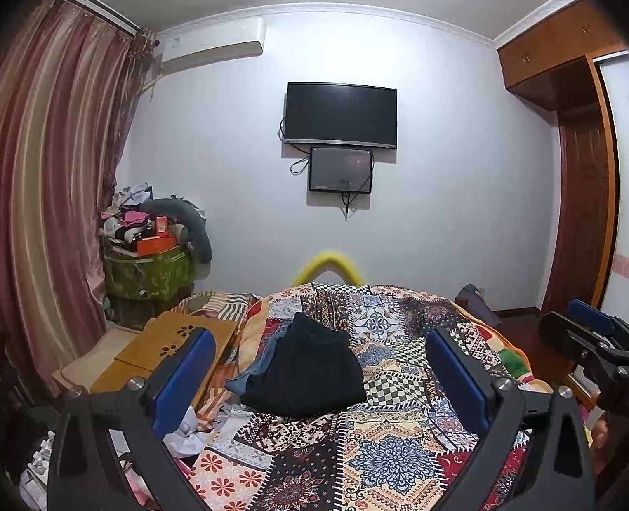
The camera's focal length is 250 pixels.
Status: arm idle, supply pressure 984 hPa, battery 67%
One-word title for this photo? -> Bedroom
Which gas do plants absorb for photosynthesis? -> Carbon dioxide
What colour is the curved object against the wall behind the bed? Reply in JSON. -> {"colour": "yellow"}
Where along the depth axis is pixel [435, 271], counting from the camera? Use m. -> Around 1.71 metres
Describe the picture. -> A bedroom with dark folded clothes on a patterned bedspread, a wall-mounted screen, striped curtains and gripper jaws in the foreground.
distance pixel [220, 143] and the bed seen at [402, 458]
Use m. -> Around 1.80 metres
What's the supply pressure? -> 984 hPa
